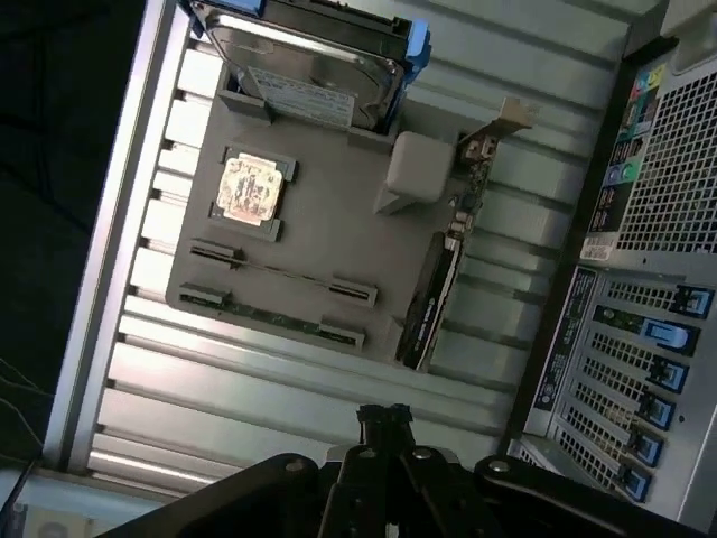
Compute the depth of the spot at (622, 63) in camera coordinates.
around 33.7 centimeters
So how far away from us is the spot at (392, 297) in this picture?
around 35.3 centimeters
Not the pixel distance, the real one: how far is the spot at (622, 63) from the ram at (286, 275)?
around 30.7 centimeters
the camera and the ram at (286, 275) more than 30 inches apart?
no
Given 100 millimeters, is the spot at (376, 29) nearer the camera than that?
no
